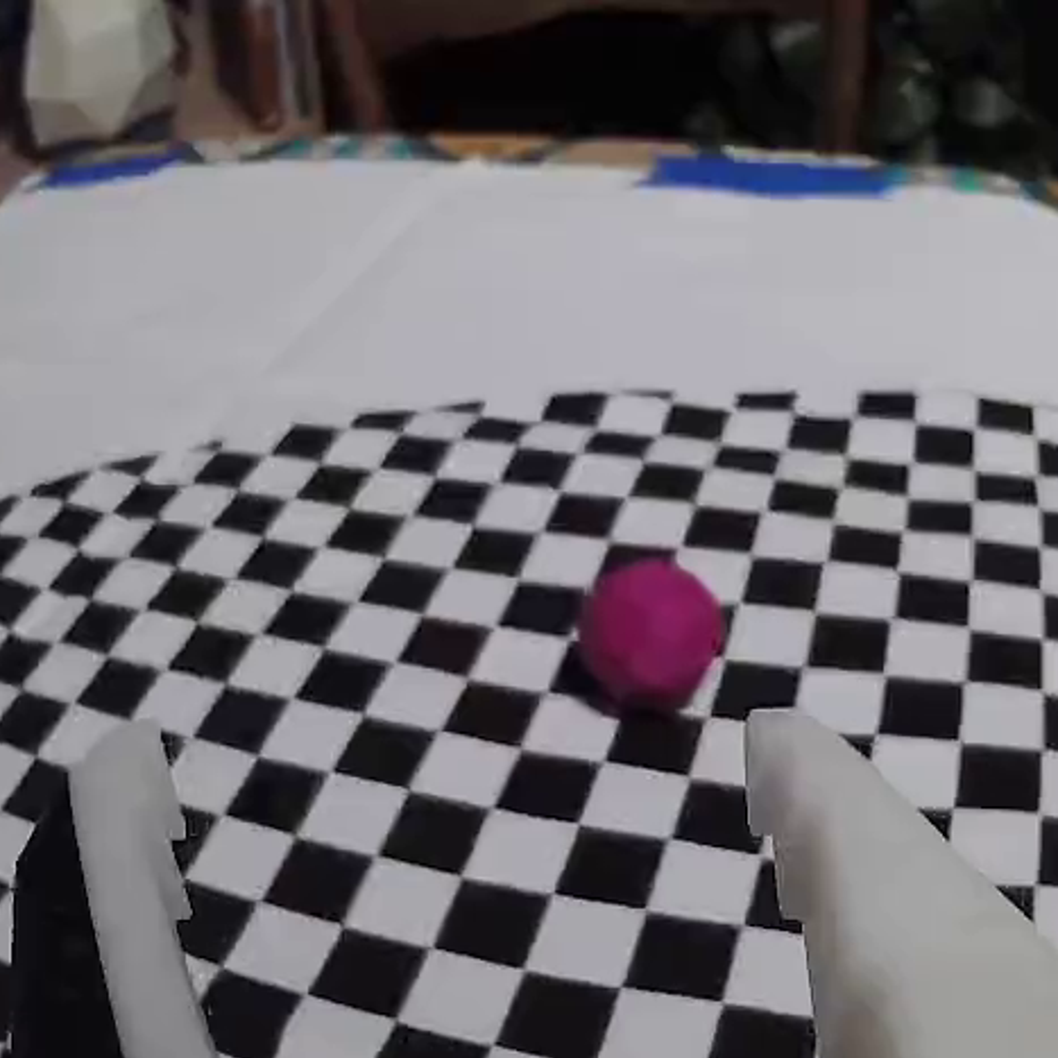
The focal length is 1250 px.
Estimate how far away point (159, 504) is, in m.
0.37
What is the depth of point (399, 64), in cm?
73.7
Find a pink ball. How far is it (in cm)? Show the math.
Pixel: (651, 633)
Opposite edges: (651, 560), (651, 703)
Size in the image = 703 − 560 = 143 px
Physical size ≈ 3.3 cm
Distance = focal length × physical size / size in the image = 1250 × 3.3 / 143 = 28.8 cm
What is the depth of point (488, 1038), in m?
0.22
